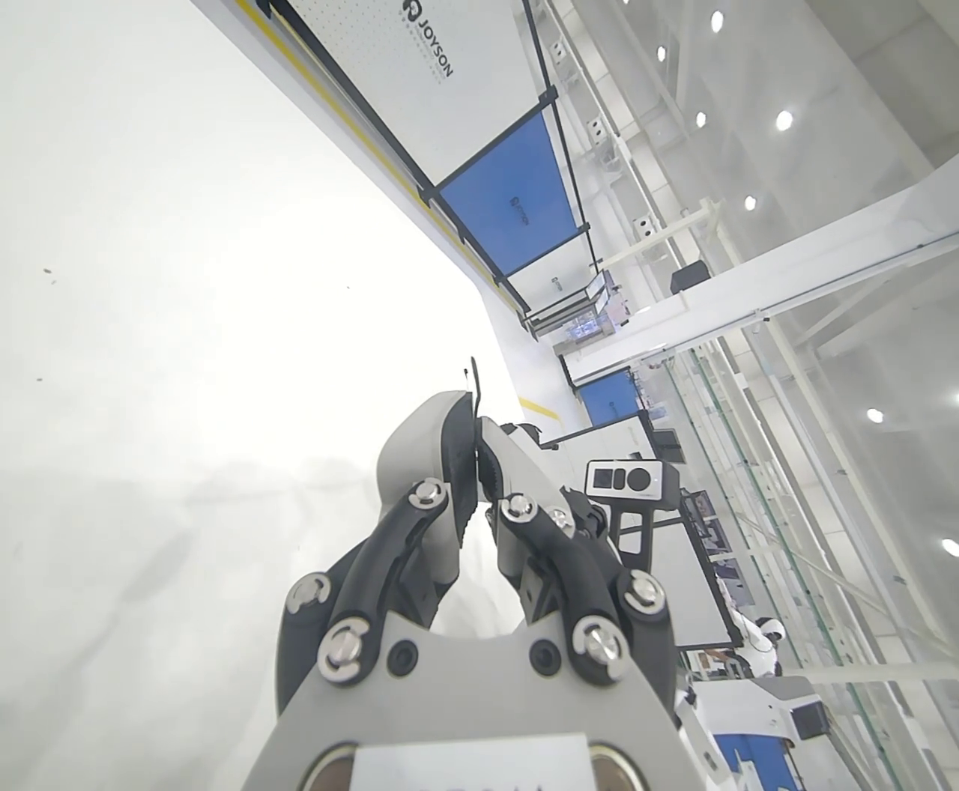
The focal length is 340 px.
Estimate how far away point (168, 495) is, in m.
0.15
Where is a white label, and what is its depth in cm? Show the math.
Location: (530, 762)
Edge pixels: (354, 762), (590, 762)
Span in the image = 590 − 354 = 236 px
Real span ≈ 3.4 cm
Distance = focal length × real span / span in the image = 340 × 3.4 / 236 = 4.9 cm
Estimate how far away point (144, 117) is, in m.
0.20
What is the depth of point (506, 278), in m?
3.50
